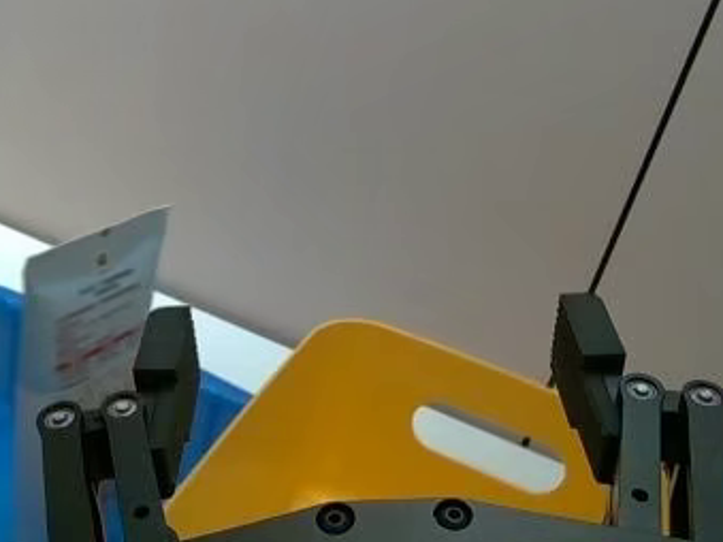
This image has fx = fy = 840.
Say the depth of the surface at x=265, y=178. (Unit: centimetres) 55.3 centimetres.
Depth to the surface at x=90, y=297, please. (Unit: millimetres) 313 millimetres.
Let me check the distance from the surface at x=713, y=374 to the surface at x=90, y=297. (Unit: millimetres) 367 millimetres.
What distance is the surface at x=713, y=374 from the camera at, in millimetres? 503 millimetres.
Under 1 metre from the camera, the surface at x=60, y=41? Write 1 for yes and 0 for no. 1
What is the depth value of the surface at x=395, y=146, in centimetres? 51.3 centimetres.
